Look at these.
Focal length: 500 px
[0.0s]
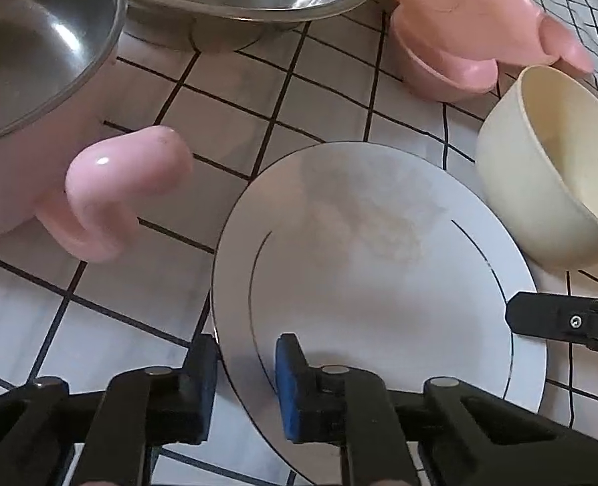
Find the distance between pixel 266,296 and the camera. 18.9 cm
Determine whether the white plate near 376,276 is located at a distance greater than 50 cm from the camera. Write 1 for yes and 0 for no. 0
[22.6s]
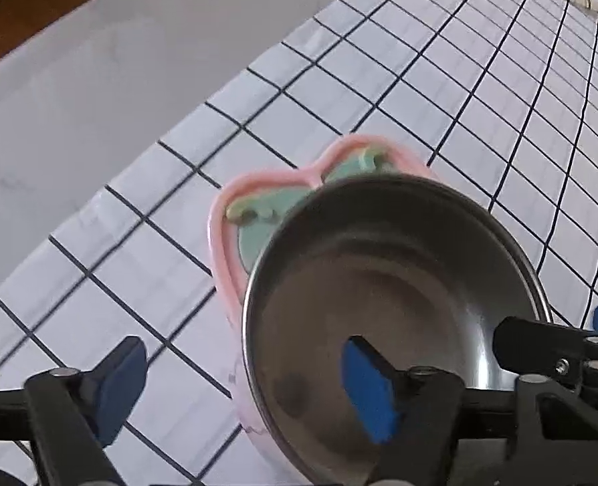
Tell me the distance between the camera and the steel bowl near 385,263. 19.9 cm
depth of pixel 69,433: 7.2 cm
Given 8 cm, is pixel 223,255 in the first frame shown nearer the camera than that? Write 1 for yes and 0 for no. 0
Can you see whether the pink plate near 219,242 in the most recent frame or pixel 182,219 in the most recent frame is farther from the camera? pixel 182,219 in the most recent frame
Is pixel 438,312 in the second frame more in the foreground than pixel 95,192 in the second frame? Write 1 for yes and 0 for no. 1
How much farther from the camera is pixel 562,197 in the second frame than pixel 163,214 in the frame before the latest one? 13.9 cm
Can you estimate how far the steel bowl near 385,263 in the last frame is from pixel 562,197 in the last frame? 21.5 cm
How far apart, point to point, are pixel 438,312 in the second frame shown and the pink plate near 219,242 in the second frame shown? 9.5 cm
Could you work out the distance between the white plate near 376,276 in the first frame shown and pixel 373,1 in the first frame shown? 21.8 cm
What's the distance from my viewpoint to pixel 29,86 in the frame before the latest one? 16.8 cm
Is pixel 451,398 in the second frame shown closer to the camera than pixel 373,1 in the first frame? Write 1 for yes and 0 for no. 1
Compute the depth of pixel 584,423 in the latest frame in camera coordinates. 7.8 cm
